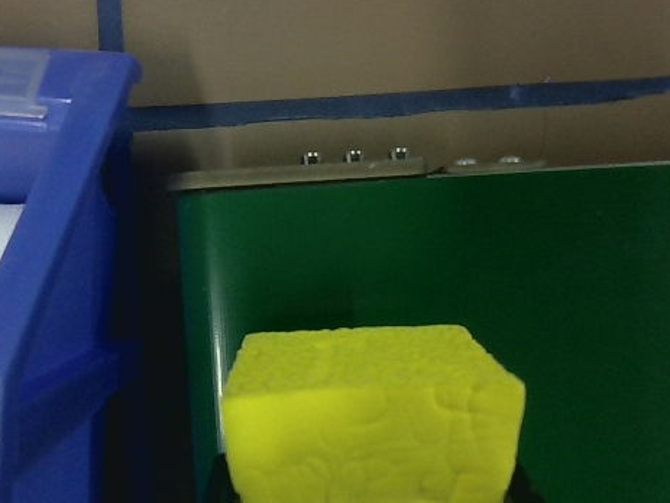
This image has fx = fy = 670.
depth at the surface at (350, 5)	275 mm
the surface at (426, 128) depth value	277 mm
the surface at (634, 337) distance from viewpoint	213 mm
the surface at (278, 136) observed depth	273 mm
